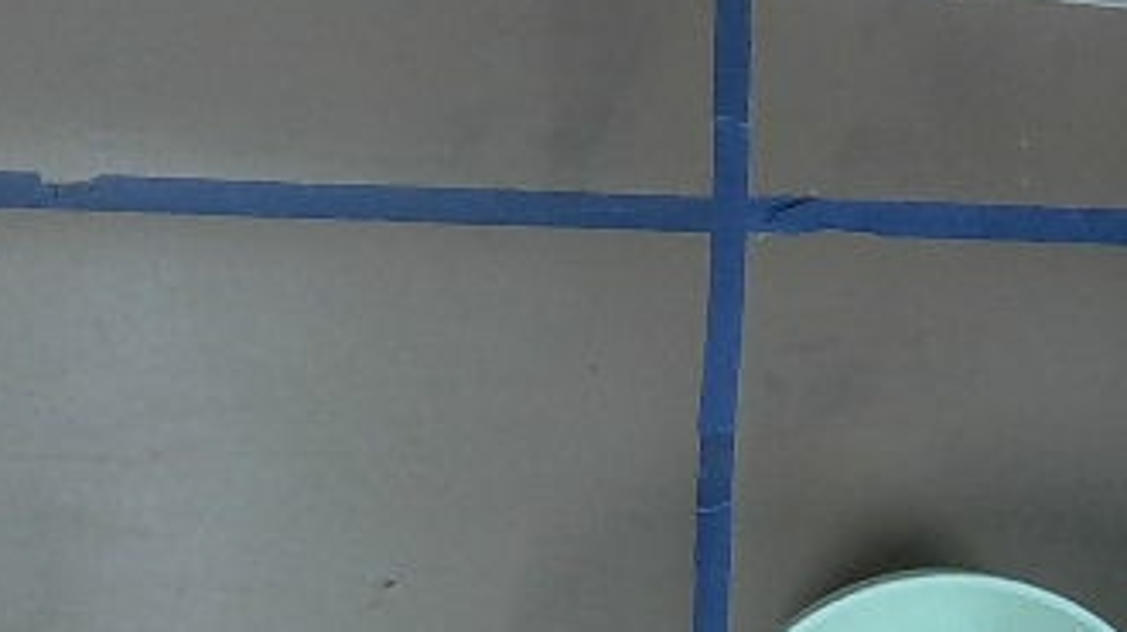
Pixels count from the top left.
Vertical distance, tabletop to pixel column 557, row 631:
0.0 centimetres
